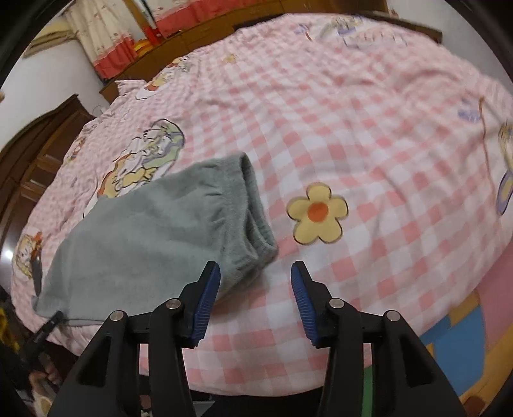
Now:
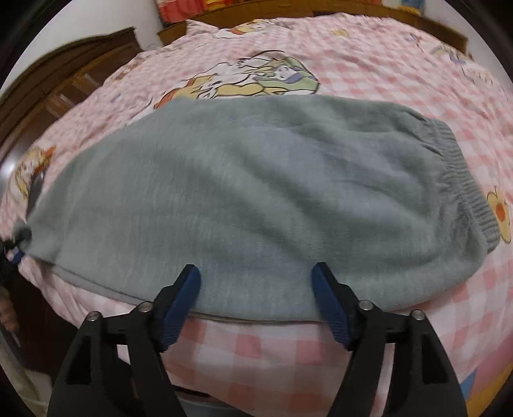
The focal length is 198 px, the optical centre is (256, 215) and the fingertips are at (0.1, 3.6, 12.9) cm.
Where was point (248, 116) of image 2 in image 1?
[126, 209]
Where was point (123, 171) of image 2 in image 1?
[85, 254]
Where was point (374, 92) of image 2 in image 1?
[220, 135]
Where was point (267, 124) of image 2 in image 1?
[134, 212]
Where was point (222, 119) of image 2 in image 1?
[116, 214]
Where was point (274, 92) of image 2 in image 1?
[150, 174]
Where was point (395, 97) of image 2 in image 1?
[234, 132]
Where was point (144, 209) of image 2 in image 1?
[97, 274]
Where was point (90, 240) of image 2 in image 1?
[82, 297]
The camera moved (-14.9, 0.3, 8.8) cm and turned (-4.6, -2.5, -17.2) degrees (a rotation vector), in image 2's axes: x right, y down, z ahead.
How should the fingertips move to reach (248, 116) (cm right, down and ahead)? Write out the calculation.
Same point in image 1: (126, 209)
Lens distortion: too large to triangulate
Depth ~ 14.8 cm
Right of the camera ~ -0.7 cm
Down from the camera ~ -8.1 cm
Offset = (right, down, depth) - fingertips = (-0.7, -8.1, 14.8) - (0.1, 3.6, 12.9) = (-0.8, -11.7, 1.9) cm
Between the fingers? no
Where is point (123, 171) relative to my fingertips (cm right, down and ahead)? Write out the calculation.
Same point in image 1: (85, 254)
Lens distortion: too large to triangulate
Depth ~ 15.7 cm
Right of the camera ~ -12.9 cm
Down from the camera ~ -4.3 cm
Offset = (right, down, depth) - fingertips = (-12.9, -4.3, 15.7) - (0.1, 3.6, 12.9) = (-13.0, -7.9, 2.8) cm
Between the fingers? no
